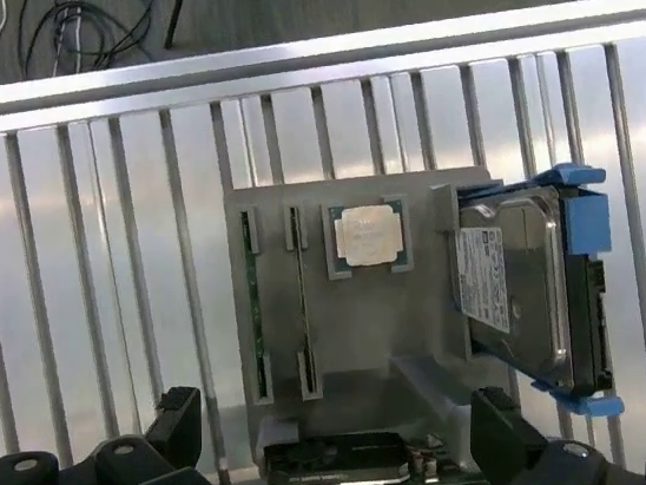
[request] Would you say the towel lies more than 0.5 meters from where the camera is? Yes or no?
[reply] I can't spot any towel.
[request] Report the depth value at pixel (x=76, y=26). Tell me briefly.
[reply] Maybe 1.174 meters.
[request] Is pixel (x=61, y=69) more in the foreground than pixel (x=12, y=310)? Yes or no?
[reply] No
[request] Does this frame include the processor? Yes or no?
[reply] Yes
